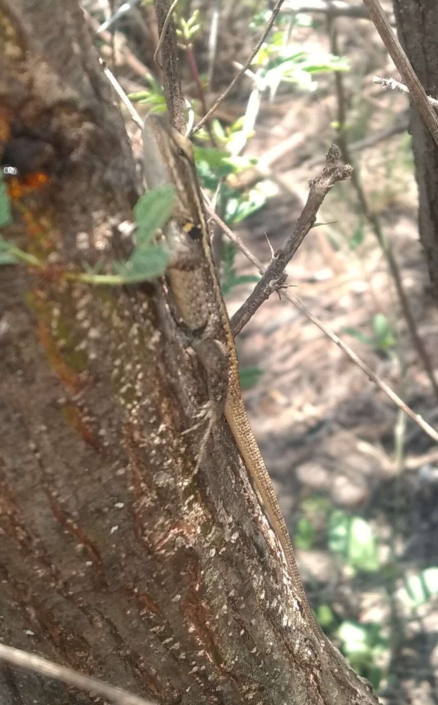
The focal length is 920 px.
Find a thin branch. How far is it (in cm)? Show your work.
Position in the image: (295, 236)
Edges: (238, 329), (338, 150)
Size in pixels = √((338 − 238)² + (329 − 150)²) = 205 px
Actual size ≈ 7.1 cm
Depth = focal length × actual size ÷ size in pixels = 920 × 7.1 ÷ 205 = 31.9 cm
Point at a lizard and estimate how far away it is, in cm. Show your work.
Position in the image: (209, 316)
Edges: (153, 115), (318, 637)
Size in pixels = √((318 − 153)² + (637 − 115)²) = 547 px
Actual size ≈ 21.3 cm
Depth = focal length × actual size ÷ size in pixels = 920 × 21.3 ÷ 547 = 35.8 cm
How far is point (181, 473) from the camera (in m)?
0.262
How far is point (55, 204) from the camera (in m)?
0.224
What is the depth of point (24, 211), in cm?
22.1
